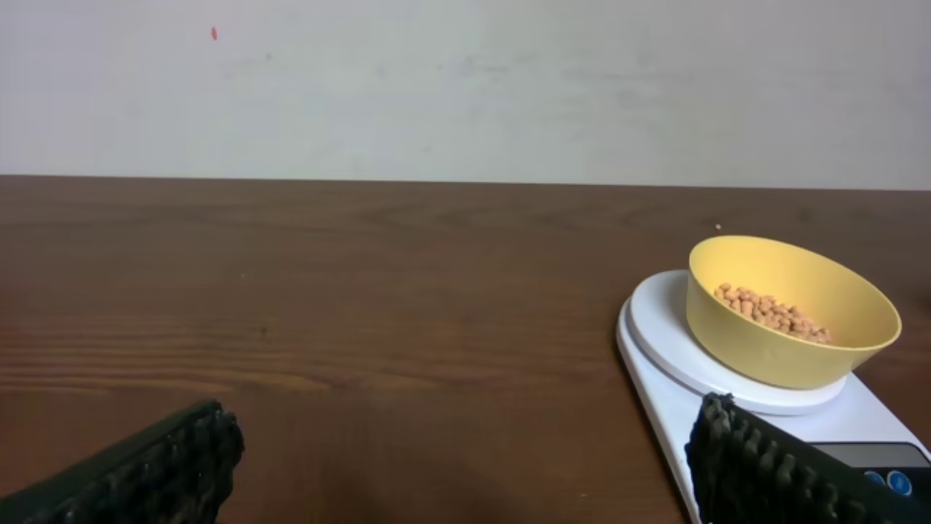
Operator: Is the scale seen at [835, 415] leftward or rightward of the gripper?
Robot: right
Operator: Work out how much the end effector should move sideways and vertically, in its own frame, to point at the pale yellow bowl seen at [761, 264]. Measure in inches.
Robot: 8.5 to the right, 3.2 down
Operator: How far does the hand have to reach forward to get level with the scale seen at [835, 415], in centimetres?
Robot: 14.5
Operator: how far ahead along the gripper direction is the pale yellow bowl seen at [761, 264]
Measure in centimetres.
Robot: 24.1
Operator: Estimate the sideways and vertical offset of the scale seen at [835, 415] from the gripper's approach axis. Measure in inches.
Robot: 8.8 to the right, 5.4 down
